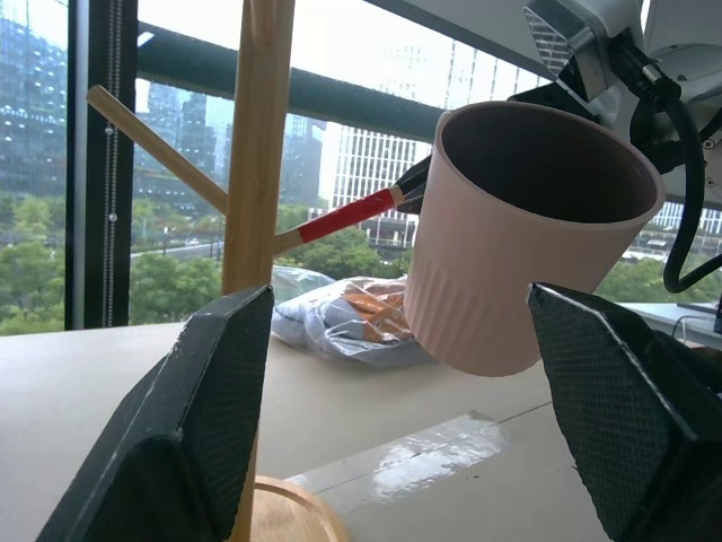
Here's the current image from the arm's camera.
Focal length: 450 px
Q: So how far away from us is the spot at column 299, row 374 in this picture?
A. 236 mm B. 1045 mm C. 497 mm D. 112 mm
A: C
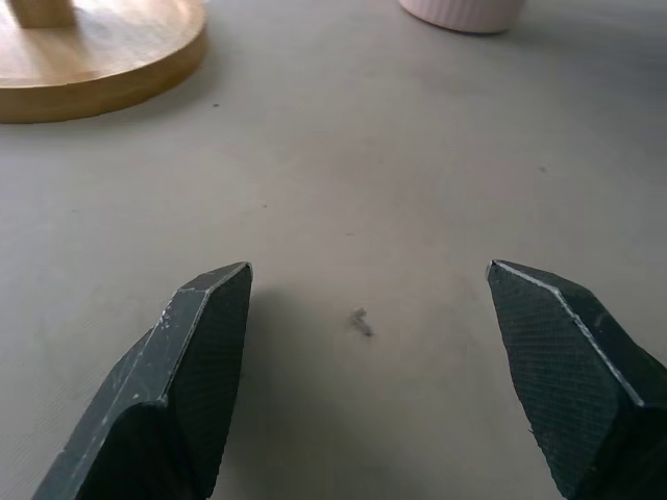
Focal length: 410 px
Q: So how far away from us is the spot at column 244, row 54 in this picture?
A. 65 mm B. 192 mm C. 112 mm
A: B
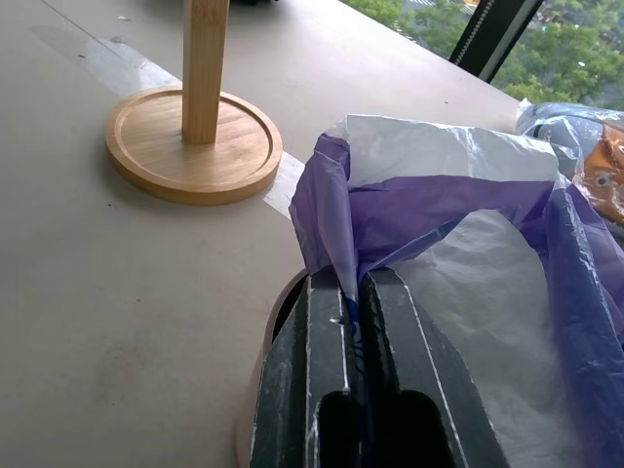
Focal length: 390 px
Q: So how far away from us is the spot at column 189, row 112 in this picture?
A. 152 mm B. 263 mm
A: B
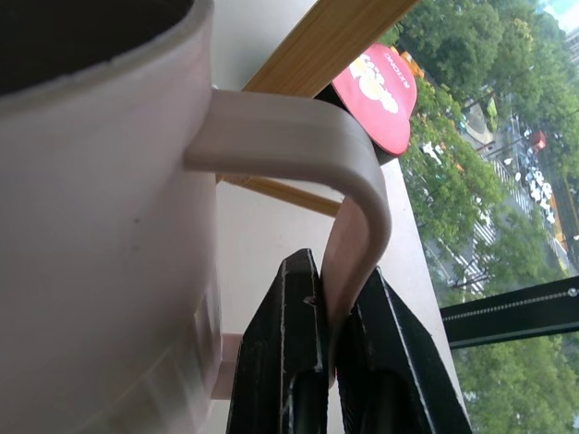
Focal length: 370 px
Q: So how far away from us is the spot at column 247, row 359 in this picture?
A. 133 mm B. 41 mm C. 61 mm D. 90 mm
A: C
